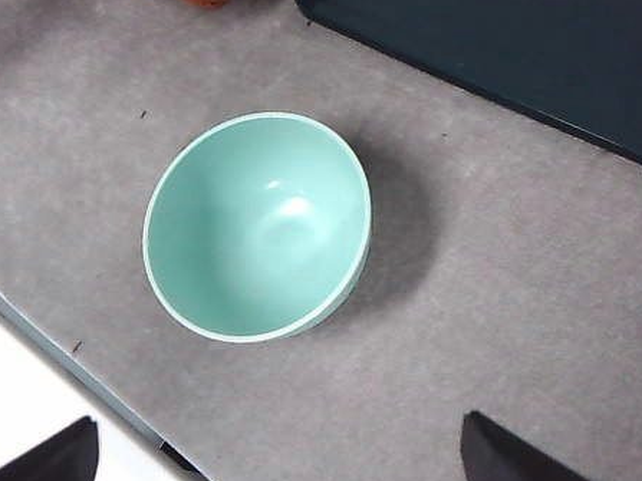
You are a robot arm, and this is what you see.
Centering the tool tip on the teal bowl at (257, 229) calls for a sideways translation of thirteen millimetres to the left.
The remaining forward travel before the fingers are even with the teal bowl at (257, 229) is two hundred fifty-two millimetres.
